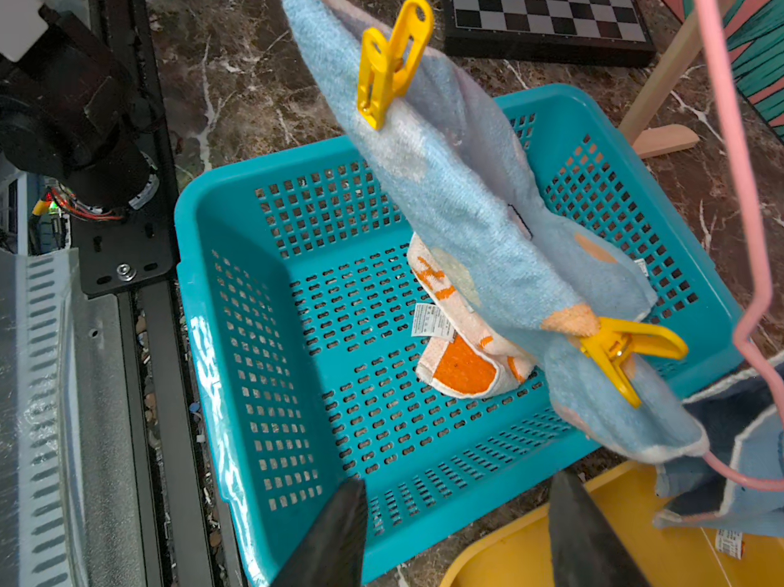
side-to-side offset of the orange-patterned towel at x=461, y=369 from fingertips
Roughly is fine.
Answer:
5mm right.
side-to-side offset of the white tag at x=432, y=321 from fingertips
Roughly is fine.
Answer:
20mm left.
How far into the scene is the white tag at x=432, y=321, counting from the camera? Roughly is fine.
Answer:
Close to 368mm.
